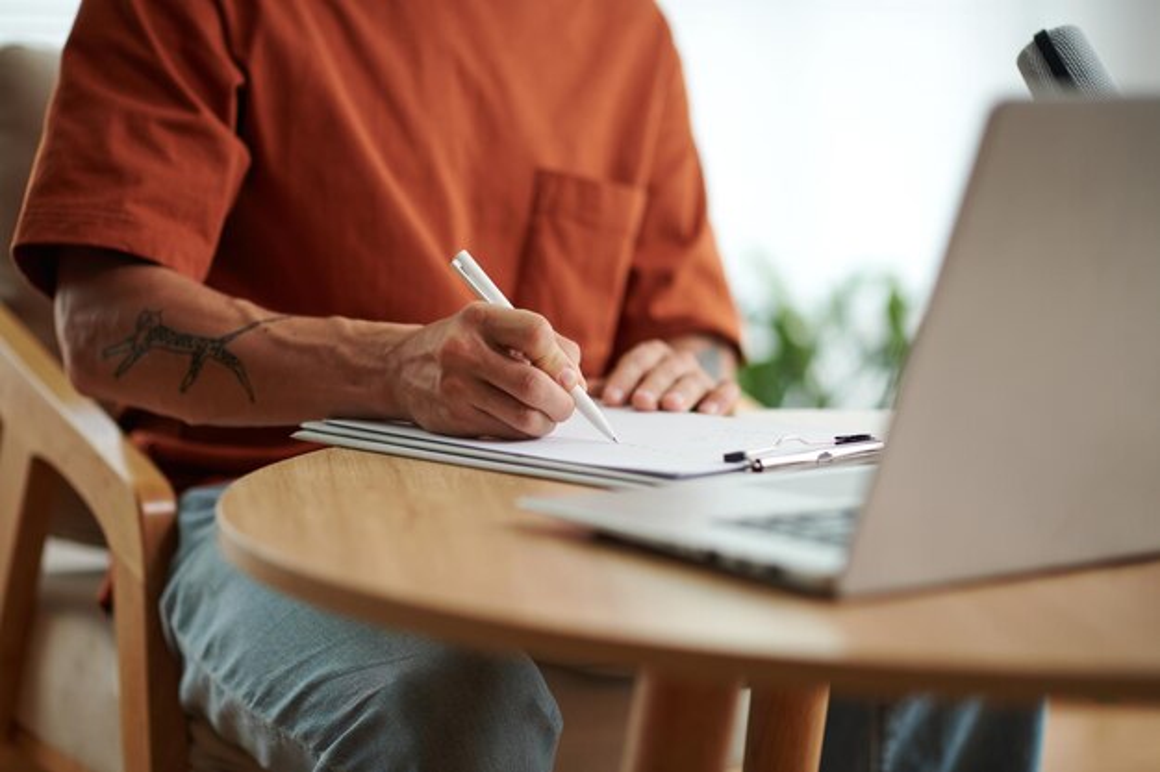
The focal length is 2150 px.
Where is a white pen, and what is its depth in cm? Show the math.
Pixel: (499, 298)
Edge pixels: (456, 256), (617, 441)
Apparent size = √((617 − 456)² + (441 − 256)²) = 245 px
Actual size ≈ 14.2 cm
Distance from the camera = focal length × actual size / apparent size = 2150 × 14.2 / 245 = 124.6 cm
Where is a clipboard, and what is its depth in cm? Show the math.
Pixel: (606, 460)
Edge pixels: (301, 437), (879, 448)
Apparent size = √((879 − 301)² + (448 − 437)²) = 578 px
Actual size ≈ 31.5 cm
Distance from the camera = focal length × actual size / apparent size = 2150 × 31.5 / 578 = 117.2 cm
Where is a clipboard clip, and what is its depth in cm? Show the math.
Pixel: (810, 454)
Edge pixels: (725, 460), (884, 447)
Apparent size = √((884 − 725)² + (460 − 447)²) = 160 px
Actual size ≈ 8.7 cm
Distance from the camera = focal length × actual size / apparent size = 2150 × 8.7 / 160 = 116.9 cm
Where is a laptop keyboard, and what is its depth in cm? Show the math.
Pixel: (808, 526)
Edge pixels: (732, 522), (853, 526)
Apparent size = √((853 − 732)² + (526 − 522)²) = 121 px
Actual size ≈ 5.2 cm
Distance from the camera = focal length × actual size / apparent size = 2150 × 5.2 / 121 = 92.4 cm
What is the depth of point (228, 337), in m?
1.400
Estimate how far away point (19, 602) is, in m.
1.586
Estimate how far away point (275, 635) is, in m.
1.293
